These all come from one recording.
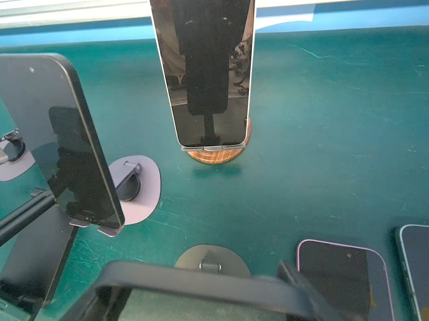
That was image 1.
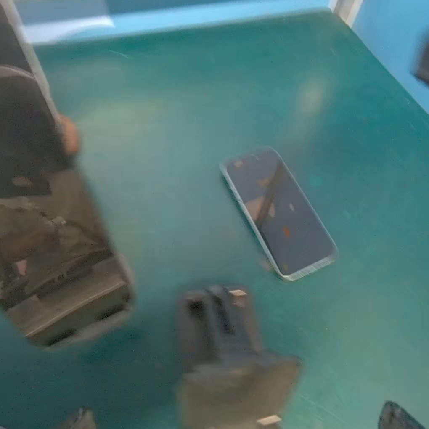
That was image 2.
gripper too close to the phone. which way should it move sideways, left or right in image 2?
left
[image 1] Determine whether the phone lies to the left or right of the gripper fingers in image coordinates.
left
